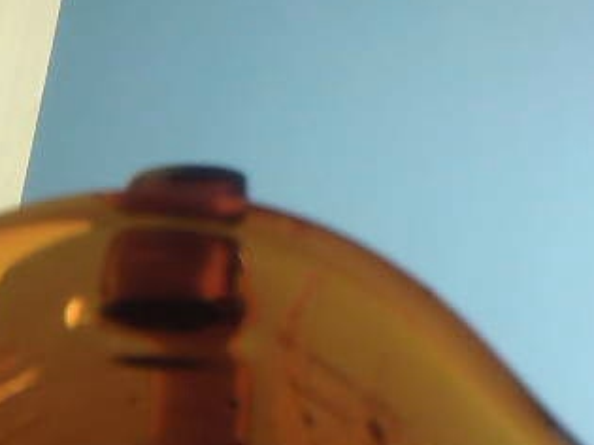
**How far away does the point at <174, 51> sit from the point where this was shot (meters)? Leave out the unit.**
0.682

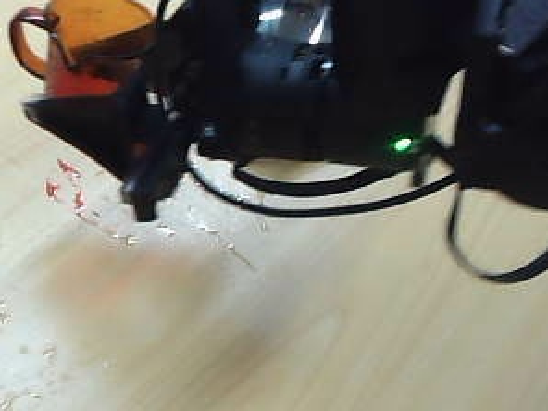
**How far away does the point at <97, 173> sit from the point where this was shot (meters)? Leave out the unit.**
0.527

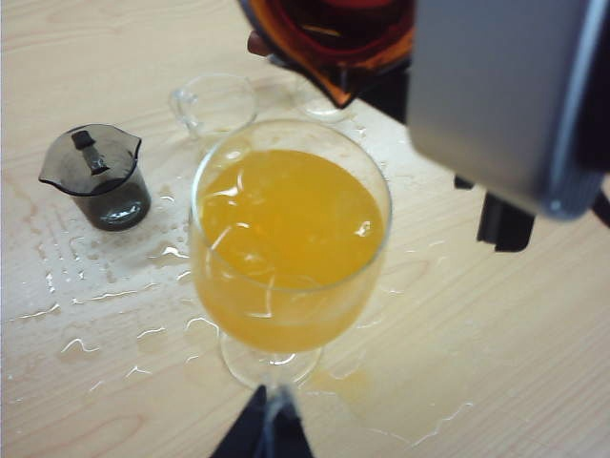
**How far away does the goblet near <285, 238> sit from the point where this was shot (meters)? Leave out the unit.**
0.150

